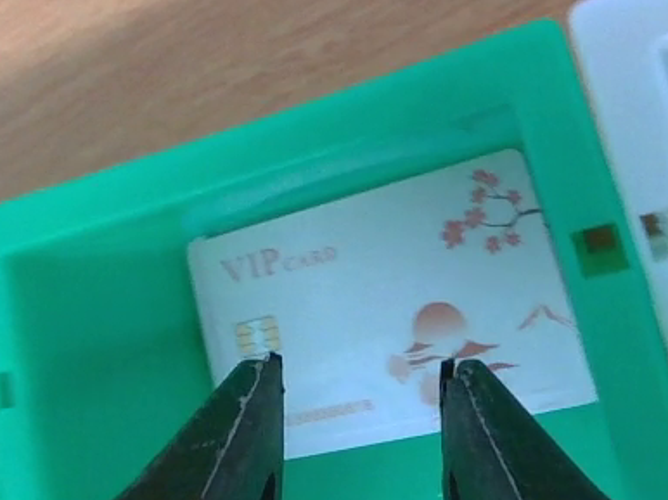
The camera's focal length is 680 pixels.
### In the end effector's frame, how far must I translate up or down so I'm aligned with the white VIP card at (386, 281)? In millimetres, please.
Down: 25 millimetres

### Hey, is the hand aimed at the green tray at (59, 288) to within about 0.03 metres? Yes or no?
No

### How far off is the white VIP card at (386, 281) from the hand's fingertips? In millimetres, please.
66 millimetres

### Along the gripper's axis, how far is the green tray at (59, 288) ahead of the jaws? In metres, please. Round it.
0.04 metres

